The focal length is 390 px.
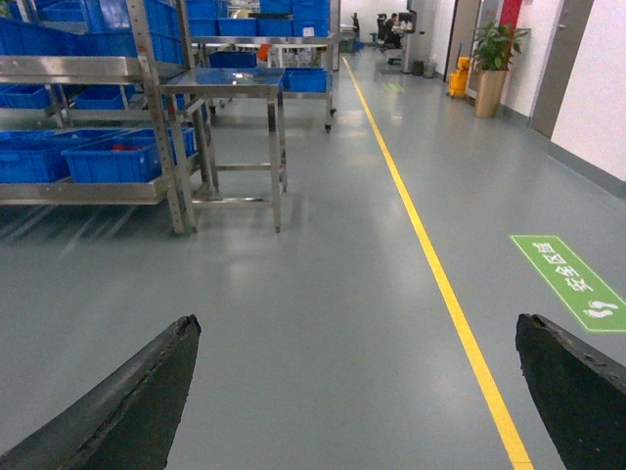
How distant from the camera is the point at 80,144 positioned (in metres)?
2.115

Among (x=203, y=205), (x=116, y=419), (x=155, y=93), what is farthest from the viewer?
(x=203, y=205)

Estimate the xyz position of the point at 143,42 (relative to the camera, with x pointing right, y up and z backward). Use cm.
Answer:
(-74.8, 85.1, -164.8)

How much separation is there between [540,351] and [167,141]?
2.027 meters

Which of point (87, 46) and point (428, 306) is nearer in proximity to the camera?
point (428, 306)

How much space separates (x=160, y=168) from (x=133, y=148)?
29.3 cm

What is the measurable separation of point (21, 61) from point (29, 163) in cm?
46.9

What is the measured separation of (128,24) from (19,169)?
2.885 ft

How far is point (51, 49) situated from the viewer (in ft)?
6.188

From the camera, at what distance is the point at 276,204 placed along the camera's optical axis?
6.918ft

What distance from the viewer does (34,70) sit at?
157.8 cm

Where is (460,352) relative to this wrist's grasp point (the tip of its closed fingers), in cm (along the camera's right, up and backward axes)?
(49.6, -37.1, -132.3)

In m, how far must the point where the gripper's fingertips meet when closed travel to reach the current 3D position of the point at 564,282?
2.038

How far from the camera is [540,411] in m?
0.094

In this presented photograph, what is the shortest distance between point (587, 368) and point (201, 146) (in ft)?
8.635

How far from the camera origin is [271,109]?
1841mm

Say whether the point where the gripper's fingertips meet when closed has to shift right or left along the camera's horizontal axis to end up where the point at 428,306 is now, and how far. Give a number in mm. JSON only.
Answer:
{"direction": "right", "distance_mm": 443}

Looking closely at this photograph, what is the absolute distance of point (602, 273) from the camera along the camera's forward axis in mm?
1868

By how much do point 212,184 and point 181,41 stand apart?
871 mm

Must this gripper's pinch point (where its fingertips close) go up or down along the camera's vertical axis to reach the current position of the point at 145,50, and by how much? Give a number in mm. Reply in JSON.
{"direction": "up", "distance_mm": 847}

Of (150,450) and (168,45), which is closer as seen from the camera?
(150,450)

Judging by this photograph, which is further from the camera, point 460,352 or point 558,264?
point 558,264

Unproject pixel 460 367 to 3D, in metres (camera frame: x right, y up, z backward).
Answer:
(0.484, -0.429, -1.364)

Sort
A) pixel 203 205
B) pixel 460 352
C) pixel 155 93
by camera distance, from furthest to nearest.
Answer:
pixel 203 205 → pixel 155 93 → pixel 460 352

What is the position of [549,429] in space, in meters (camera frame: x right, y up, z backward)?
(0.053, -0.043, -0.091)

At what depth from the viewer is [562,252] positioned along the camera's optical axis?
2.038 m

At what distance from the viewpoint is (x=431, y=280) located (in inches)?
71.30
